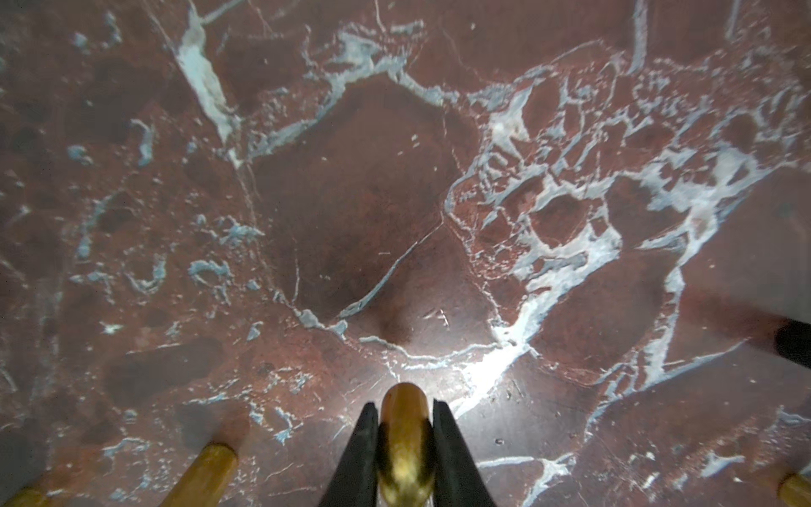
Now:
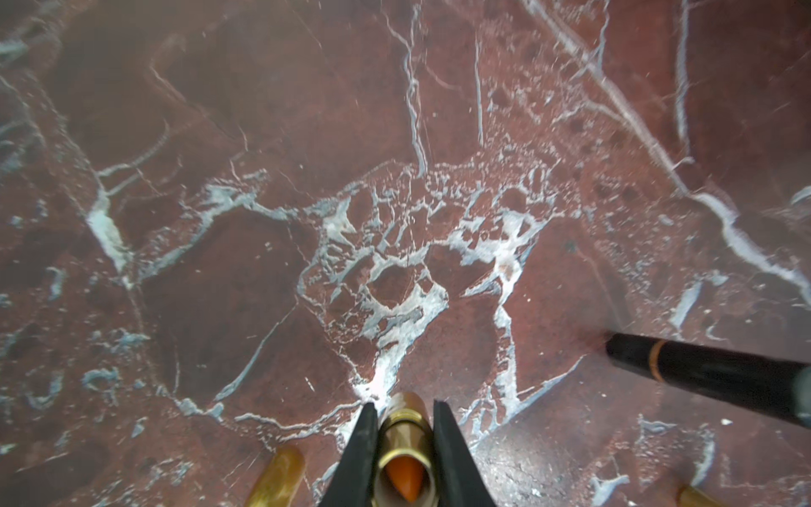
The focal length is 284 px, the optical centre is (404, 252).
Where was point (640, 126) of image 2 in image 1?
out of view
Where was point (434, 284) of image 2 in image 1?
[608, 227]
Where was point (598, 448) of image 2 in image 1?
[726, 429]
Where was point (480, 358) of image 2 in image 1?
[636, 322]
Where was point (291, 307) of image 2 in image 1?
[434, 226]
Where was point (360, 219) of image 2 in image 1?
[538, 123]
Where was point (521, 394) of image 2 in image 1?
[667, 366]
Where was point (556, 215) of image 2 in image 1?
[786, 164]
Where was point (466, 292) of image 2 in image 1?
[644, 244]
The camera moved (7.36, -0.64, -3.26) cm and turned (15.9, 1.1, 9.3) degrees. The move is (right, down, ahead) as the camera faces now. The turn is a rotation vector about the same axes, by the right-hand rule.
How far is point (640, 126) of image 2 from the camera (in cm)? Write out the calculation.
In image 1: out of view, so can't triangulate
Depth ≈ 18.8 cm
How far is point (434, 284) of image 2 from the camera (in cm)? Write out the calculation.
In image 1: (608, 227)
Lens distortion: small
Without the rotation = (608, 227) rotated by (-15.9, -1.1, -9.3) degrees = (599, 274)
Shift in x = 599 - 434 = 165 px
Pixels from centre = 599 - 404 = 195 px
Depth = (focal length · move right - pixels from centre · move ahead) / shift = (284 · 7.36 - 195 · (-3.26)) / 165 = (2090.24 - (-635.7)) / 165 = 2725.94 / 165 = 16.5 cm
